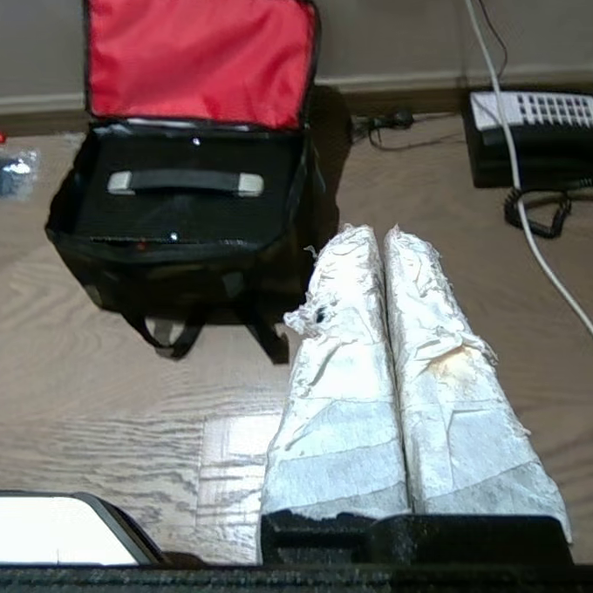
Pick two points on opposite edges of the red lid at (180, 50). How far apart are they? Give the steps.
True size ≈ 30.8 cm
Edges: (87, 44), (313, 59)
Apparent size = √((313 − 87)² + (59 − 44)²) = 226 px
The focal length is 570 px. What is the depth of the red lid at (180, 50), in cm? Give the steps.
Distance from the camera = focal length × true size ÷ apparent size = 570 × 30.8 ÷ 226 = 77.7 cm
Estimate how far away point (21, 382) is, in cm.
76.4
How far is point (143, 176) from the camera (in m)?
0.71
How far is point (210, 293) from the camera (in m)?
0.73
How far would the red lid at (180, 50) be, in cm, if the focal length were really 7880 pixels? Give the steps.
Distance from the camera = focal length × true size ÷ apparent size = 7880 × 30.8 ÷ 226 = 1073.9 cm
